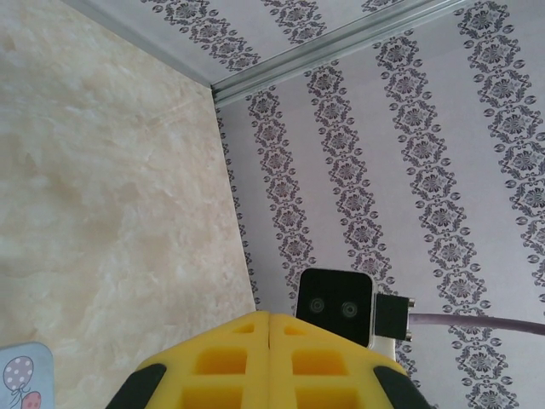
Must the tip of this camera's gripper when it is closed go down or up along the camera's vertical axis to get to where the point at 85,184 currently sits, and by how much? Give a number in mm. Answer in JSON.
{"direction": "up", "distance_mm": 58}

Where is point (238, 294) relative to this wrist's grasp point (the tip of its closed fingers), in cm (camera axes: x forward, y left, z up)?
(46.8, 4.9, -11.2)

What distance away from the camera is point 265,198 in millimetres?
685

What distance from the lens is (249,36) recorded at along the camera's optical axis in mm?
577

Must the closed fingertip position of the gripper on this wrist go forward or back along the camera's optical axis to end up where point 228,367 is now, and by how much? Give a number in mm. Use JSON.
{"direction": "back", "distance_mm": 20}

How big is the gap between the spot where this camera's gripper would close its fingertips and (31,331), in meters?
0.261

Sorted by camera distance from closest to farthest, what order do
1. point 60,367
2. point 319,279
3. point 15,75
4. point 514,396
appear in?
point 319,279 < point 60,367 < point 15,75 < point 514,396

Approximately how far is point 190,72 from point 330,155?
0.982ft

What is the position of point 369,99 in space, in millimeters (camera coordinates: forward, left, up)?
(612, -188, 198)

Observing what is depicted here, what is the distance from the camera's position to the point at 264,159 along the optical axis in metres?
0.692

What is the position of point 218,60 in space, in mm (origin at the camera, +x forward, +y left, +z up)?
(627, 91, 275)

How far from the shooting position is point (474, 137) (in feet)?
1.784

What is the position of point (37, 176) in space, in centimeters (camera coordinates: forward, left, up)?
(29.7, 20.6, 2.7)

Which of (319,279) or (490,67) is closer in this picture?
(319,279)

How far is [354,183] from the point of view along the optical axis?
620 mm

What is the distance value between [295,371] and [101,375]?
309 mm

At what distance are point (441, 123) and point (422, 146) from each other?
0.046 metres

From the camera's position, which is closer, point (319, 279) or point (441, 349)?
point (319, 279)

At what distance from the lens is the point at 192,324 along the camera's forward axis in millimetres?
441

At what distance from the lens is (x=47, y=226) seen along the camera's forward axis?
11.64 inches

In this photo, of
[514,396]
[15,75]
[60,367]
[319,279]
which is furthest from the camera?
[514,396]

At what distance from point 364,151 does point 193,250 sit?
13.93 inches

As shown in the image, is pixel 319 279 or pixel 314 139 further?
pixel 314 139

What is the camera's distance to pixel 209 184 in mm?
562

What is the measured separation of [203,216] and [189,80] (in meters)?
0.247

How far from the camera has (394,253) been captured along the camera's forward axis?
590 mm
